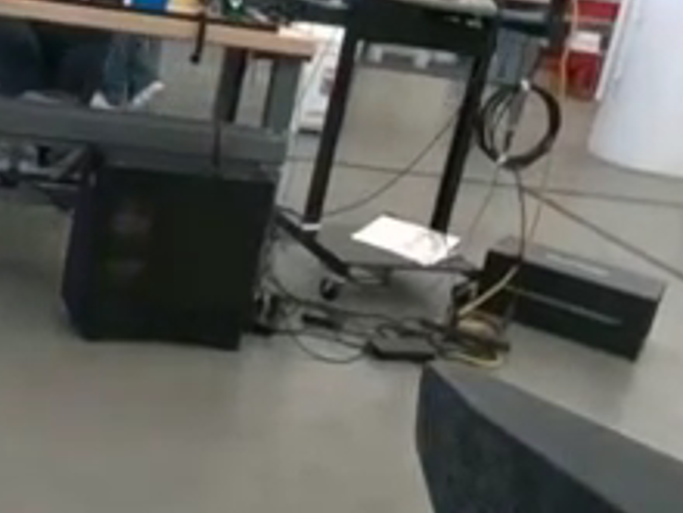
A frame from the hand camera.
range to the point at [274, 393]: 217.1 cm
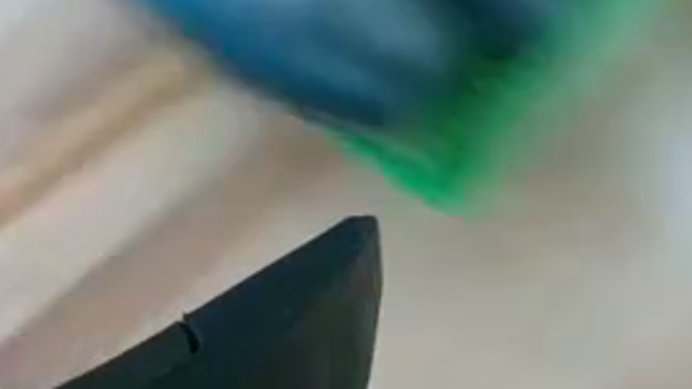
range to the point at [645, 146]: 24.9 cm
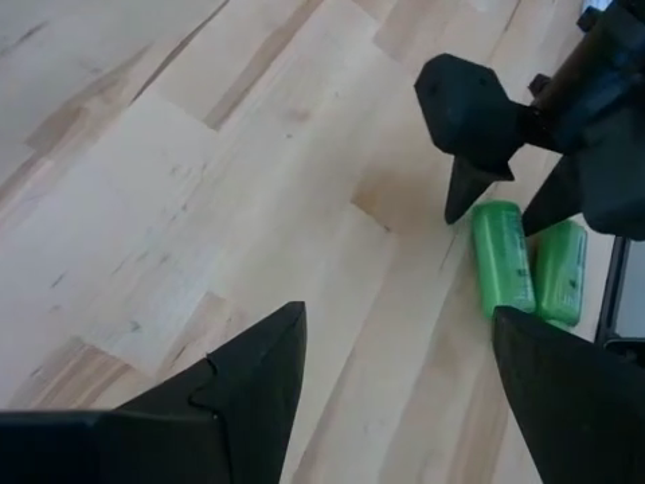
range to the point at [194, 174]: 24.5 cm
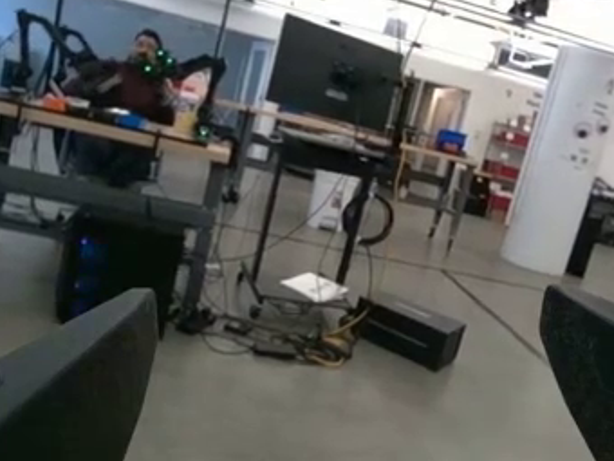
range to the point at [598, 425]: 9.1 cm
